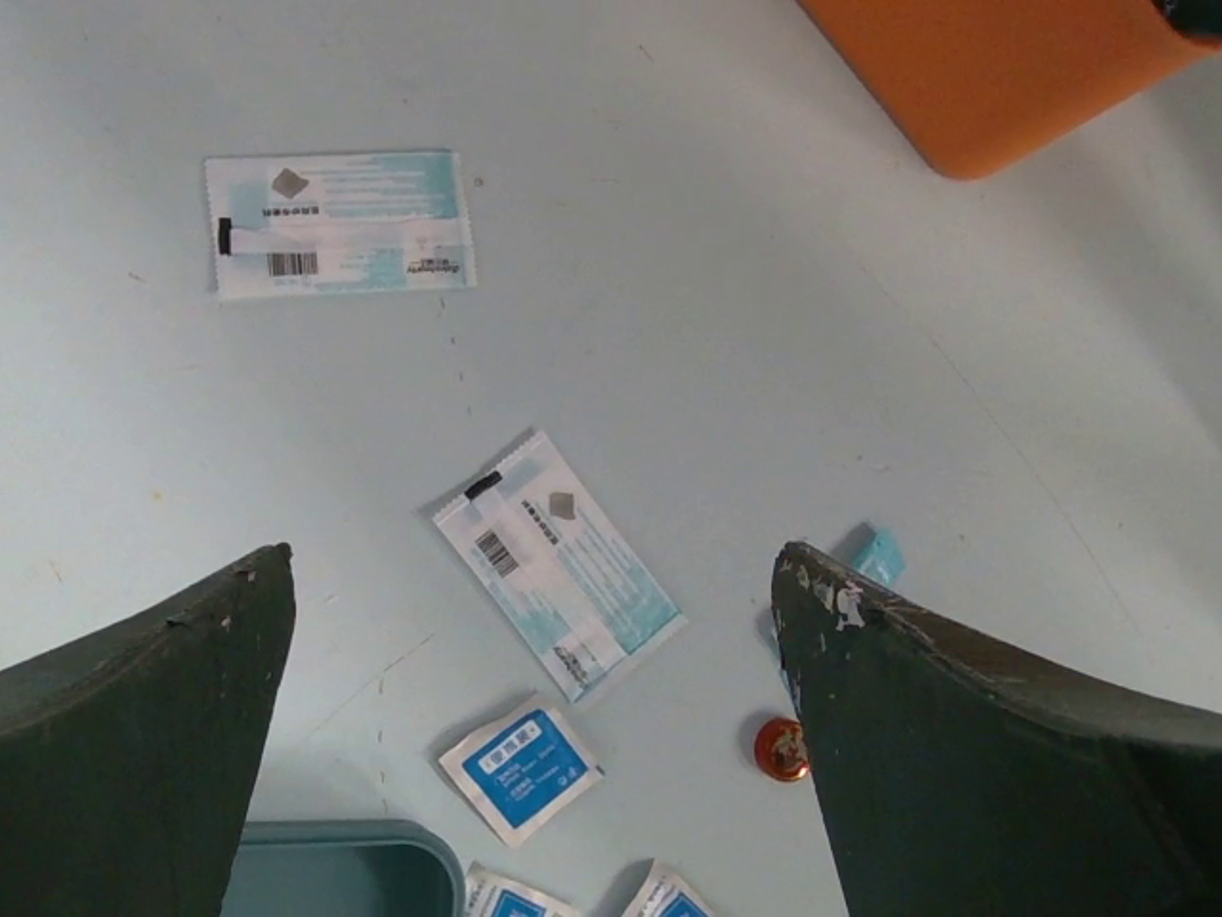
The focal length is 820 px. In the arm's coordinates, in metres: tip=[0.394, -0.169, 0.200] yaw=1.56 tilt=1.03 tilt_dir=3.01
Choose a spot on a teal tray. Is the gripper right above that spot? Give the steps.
Teal tray: pixel (316, 868)
Where the gripper would land: (442, 573)
Gap right in the picture: about -0.046 m
Gap up in the picture: about -0.110 m
Picture right, in the arm's axes = (cos(yaw), sin(yaw)) = (cos(1.56), sin(1.56)) = (0.011, 1.000)
Picture up, in the arm's axes = (-sin(yaw), cos(yaw)) = (-1.000, 0.011)
Move = gap right * picture right + gap up * picture up = -0.046 * (0.011, 1.000) + (-0.110) * (-1.000, 0.011) = (0.109, -0.047) m
Target = tip + move = (0.394, -0.169) + (0.109, -0.047) = (0.503, -0.216) m
Distance to move = sqrt(0.109^2 + (-0.047)^2) = 0.119 m
Lined up (within 0.02 m)? 0.119 >= 0.02, so no
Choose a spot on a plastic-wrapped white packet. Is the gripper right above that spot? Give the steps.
Plastic-wrapped white packet: pixel (524, 768)
Where the gripper would land: (442, 573)
Gap right in the picture: about 0.034 m
Gap up in the picture: about -0.078 m
Picture right, in the arm's axes = (cos(yaw), sin(yaw)) = (cos(1.56), sin(1.56)) = (0.011, 1.000)
Picture up, in the arm's axes = (-sin(yaw), cos(yaw)) = (-1.000, 0.011)
Move = gap right * picture right + gap up * picture up = 0.034 * (0.011, 1.000) + (-0.078) * (-1.000, 0.011) = (0.078, 0.033) m
Target = tip + move = (0.394, -0.169) + (0.078, 0.033) = (0.472, -0.136) m
Distance to move = sqrt(0.078^2 + 0.033^2) = 0.085 m
Lined up (within 0.02 m)? 0.085 >= 0.02, so no
